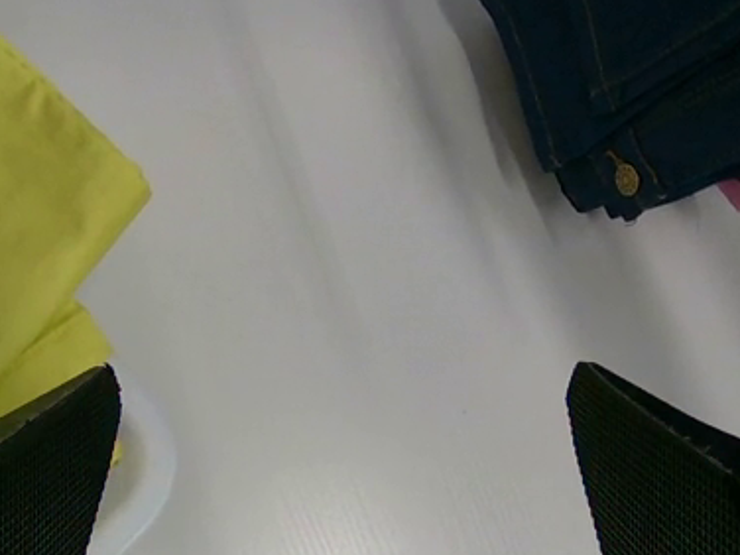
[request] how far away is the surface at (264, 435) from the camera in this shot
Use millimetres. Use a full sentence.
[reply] Relative to the camera, the surface at (264, 435) sits at a depth of 428 millimetres.
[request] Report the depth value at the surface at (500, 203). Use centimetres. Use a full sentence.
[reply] Along the camera's viewing axis, the surface at (500, 203) is 55.6 centimetres out.
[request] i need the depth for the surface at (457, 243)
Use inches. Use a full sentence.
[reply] The z-distance from the camera to the surface at (457, 243) is 20.8 inches.
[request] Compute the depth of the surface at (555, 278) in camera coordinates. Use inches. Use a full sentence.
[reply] The surface at (555, 278) has a depth from the camera of 21.7 inches.
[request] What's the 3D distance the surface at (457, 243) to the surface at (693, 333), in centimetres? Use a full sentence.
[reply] In the real scene, the surface at (457, 243) and the surface at (693, 333) are separated by 20.4 centimetres, point to point.
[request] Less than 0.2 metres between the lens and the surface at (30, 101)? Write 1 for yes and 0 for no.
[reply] 0
